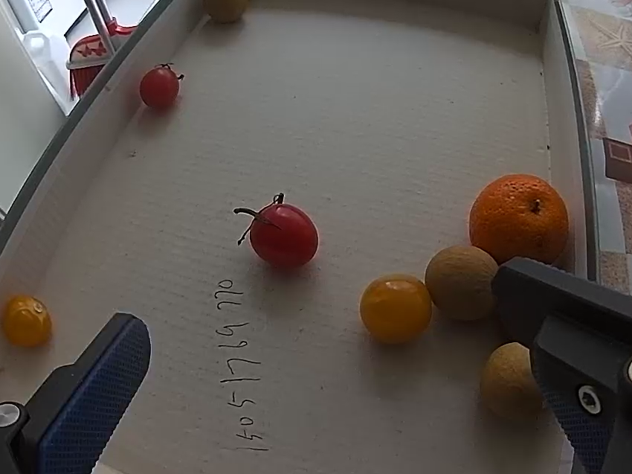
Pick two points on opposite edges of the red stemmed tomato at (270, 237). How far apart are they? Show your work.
Physical span ≈ 2.1 cm
Edge pixels: (257, 254), (295, 206)
Span in the image = √((295 − 257)² + (254 − 206)²) = 61 px
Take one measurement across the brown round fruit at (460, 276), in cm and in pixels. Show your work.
Physical span ≈ 2.5 cm
Edge pixels: (456, 320), (463, 246)
Span in the image = √((463 − 456)² + (320 − 246)²) = 74 px
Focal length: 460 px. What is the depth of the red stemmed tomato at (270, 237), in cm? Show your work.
Distance from the camera = focal length × physical span ÷ span in the image = 460 × 2.1 ÷ 61 = 15.8 cm
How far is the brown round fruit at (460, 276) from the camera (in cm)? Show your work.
Distance from the camera = focal length × physical span ÷ span in the image = 460 × 2.5 ÷ 74 = 15.5 cm
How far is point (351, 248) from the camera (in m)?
0.172
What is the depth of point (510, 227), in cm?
14.6
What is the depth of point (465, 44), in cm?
24.0
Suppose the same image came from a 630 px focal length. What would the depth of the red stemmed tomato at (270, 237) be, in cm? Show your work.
Distance from the camera = focal length × physical span ÷ span in the image = 630 × 2.1 ÷ 61 = 21.7 cm
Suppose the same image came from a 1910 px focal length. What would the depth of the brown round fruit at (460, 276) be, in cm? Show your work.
Distance from the camera = focal length × physical span ÷ span in the image = 1910 × 2.5 ÷ 74 = 64.5 cm
